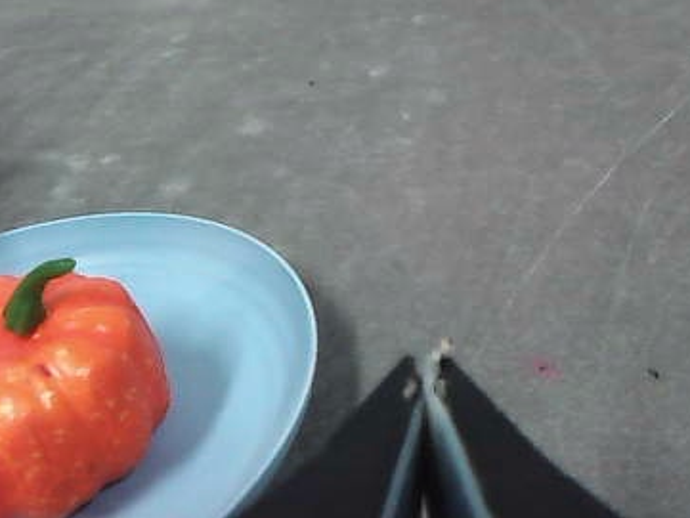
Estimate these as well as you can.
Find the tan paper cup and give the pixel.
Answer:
not in the image
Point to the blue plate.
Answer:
<249, 310>
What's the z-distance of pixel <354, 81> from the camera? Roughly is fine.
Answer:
20 inches
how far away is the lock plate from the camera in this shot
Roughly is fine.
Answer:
not in view
